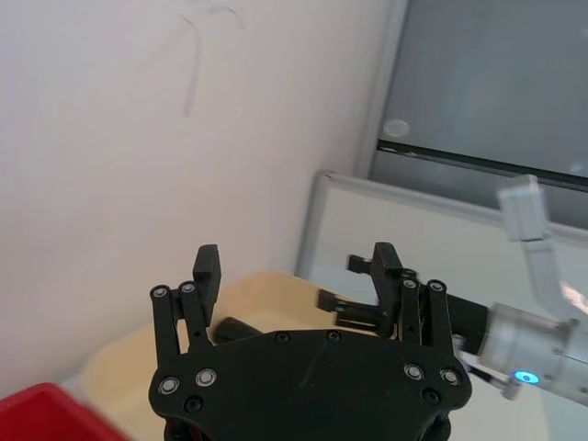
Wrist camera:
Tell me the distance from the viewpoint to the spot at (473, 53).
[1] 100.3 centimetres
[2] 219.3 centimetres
1
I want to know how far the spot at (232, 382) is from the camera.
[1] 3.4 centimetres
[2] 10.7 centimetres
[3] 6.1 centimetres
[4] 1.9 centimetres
2
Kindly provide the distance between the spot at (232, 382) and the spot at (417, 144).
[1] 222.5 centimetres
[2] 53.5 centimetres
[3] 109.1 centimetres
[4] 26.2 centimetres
3
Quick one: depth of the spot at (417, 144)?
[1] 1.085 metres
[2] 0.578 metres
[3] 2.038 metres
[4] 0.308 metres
1
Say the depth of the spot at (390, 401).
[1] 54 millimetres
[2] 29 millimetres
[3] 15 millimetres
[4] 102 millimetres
4
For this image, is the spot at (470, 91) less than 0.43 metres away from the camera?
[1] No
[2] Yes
1
